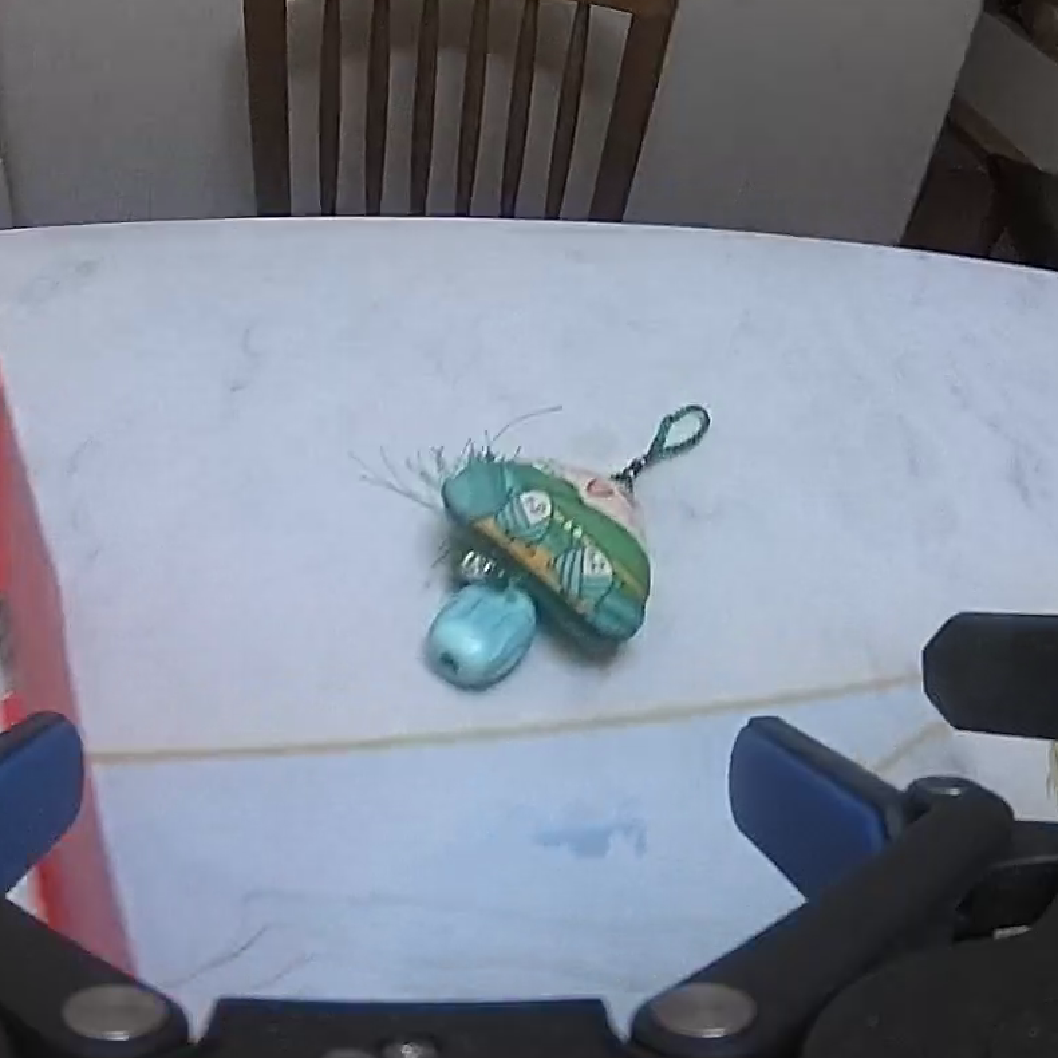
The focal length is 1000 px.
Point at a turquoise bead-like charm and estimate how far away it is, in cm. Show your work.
Location: (482, 627)
Endpoints: (448, 682), (513, 585)
Span in the image = √((513 - 448)² + (682 - 585)²) = 117 px
Physical span ≈ 3.9 cm
Distance = focal length · physical span / span in the image = 1000 · 3.9 / 117 = 33.3 cm
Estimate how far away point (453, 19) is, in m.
0.979
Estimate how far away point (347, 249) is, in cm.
49.6
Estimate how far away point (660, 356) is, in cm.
45.5
